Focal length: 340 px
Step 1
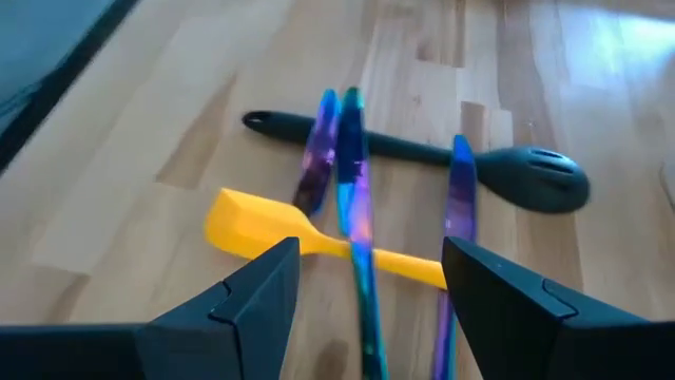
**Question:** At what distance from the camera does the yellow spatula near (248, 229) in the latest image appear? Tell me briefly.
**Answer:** It's about 199 mm away.

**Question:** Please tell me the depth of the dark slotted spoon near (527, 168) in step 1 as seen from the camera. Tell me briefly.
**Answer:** Maybe 247 mm.

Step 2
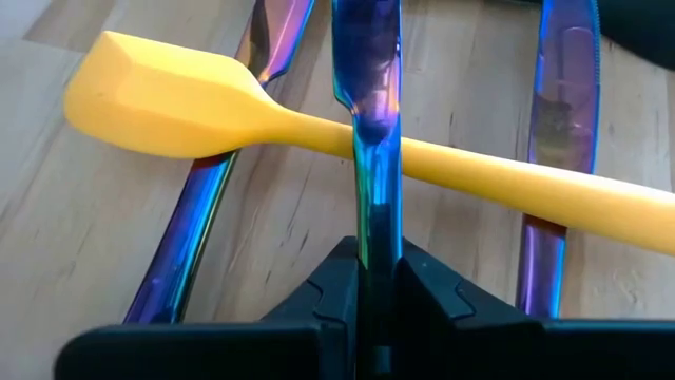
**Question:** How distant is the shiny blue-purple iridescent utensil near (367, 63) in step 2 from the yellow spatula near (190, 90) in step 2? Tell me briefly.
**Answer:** Around 51 mm, point to point.

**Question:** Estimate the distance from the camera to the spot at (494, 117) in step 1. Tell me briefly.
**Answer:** Estimated at 287 mm.

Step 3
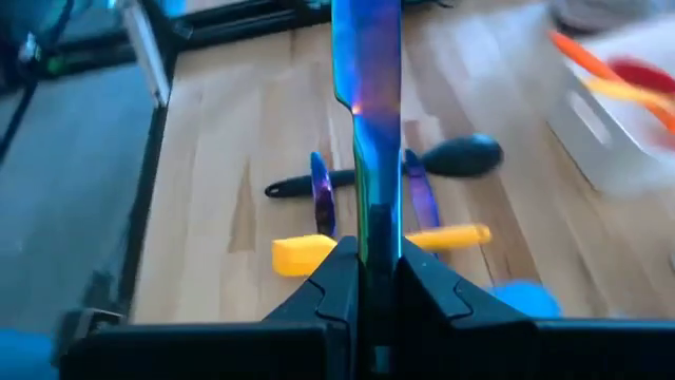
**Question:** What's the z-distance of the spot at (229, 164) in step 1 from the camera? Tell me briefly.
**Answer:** Maybe 250 mm.

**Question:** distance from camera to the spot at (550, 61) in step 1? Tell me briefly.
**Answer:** It's roughly 325 mm from the lens.

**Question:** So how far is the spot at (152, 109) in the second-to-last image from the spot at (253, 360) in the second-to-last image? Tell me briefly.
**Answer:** 87 mm or so.

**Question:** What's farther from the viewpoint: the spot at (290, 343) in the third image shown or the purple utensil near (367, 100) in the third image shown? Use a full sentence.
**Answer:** I'd go with the purple utensil near (367, 100) in the third image shown.

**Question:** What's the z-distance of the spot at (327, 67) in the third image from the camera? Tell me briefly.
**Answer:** Close to 483 mm.

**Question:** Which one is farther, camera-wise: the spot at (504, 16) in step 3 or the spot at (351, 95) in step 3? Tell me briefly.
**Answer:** I think the spot at (504, 16) in step 3.

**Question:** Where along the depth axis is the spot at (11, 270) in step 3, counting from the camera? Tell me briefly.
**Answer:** Depth: 1382 mm.

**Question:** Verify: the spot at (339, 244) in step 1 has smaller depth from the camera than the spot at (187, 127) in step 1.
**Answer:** Yes

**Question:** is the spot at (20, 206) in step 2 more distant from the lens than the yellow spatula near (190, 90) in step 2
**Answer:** Yes

